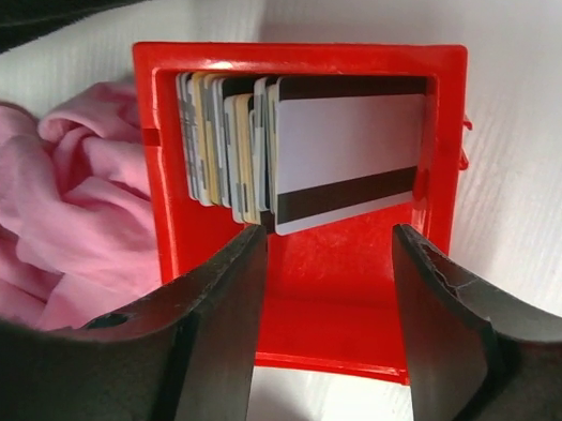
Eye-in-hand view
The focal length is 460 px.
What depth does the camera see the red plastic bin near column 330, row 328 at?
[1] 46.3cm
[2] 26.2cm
2

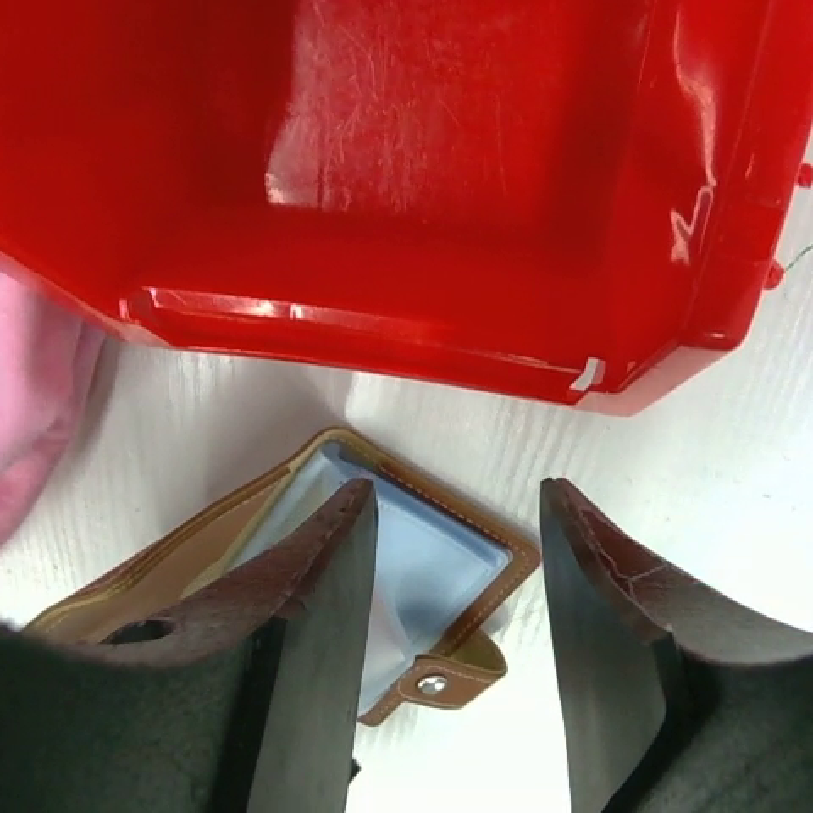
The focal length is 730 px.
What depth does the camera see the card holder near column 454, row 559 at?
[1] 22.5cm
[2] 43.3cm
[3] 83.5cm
1

